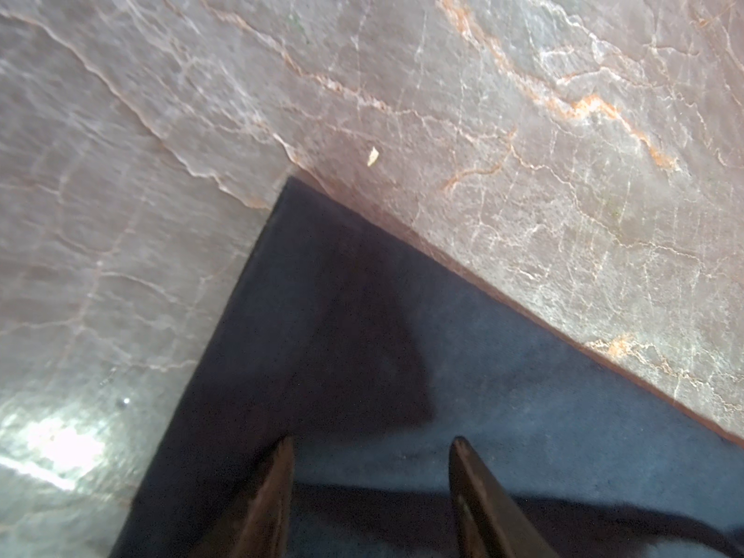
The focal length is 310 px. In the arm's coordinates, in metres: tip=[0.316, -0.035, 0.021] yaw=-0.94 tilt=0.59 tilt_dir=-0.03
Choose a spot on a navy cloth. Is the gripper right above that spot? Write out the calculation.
Navy cloth: at (362, 353)
Spot straight below the gripper: (354, 439)
Offset right in the picture ≈ 0.003 m
Offset up in the picture ≈ 0.028 m
Picture right, in the arm's axes = (cos(yaw), sin(yaw)) = (cos(-0.94), sin(-0.94)) = (0.590, -0.808)
Picture up, in the arm's axes = (-sin(yaw), cos(yaw)) = (0.808, 0.590)
Move = offset right * picture right + offset up * picture up = 0.003 * (0.590, -0.808) + 0.028 * (0.808, 0.590) = (0.024, 0.014) m
Goal = tip + move = (0.316, -0.035) + (0.024, 0.014) = (0.340, -0.021) m
Length of the move = sqrt(0.024^2 + 0.014^2) = 0.028 m
Lined up (within 0.02 m)? 0.028 >= 0.02, so no
